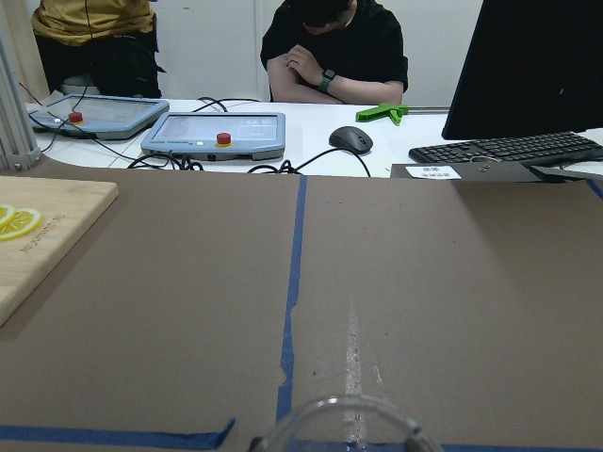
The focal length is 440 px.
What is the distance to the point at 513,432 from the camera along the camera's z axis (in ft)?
0.956

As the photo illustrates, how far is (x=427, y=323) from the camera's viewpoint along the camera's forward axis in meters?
0.377

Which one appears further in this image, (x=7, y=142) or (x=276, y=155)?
(x=276, y=155)

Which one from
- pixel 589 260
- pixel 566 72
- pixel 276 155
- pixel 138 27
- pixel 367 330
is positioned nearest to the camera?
pixel 367 330

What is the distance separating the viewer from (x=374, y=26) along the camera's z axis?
1.336 m

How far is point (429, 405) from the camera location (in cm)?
30.8

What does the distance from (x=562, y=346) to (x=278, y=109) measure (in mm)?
978

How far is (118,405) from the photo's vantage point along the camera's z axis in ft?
0.984

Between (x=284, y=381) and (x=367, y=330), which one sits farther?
(x=367, y=330)

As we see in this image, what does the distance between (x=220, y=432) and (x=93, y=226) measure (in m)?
0.304

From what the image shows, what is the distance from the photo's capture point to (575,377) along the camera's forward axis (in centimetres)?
33.2

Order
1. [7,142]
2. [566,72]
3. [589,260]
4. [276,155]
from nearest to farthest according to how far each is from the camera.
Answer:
[589,260] < [7,142] < [566,72] < [276,155]

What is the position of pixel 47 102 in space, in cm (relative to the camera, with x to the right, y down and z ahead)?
(-70.0, -33.6, 119.3)

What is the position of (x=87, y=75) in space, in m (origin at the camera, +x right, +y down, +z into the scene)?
(-0.753, -0.520, 1.520)

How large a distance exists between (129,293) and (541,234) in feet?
1.479

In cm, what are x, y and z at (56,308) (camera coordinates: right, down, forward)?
(-21.4, 7.3, 37.8)

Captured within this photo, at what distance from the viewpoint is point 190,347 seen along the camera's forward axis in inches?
13.62

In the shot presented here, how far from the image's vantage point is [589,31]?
602mm

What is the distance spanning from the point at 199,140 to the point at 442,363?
0.712 metres

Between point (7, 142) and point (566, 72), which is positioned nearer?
point (7, 142)

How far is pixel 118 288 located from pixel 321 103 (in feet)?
3.545

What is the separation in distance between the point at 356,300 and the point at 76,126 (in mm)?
829

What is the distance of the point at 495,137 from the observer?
2.192 feet
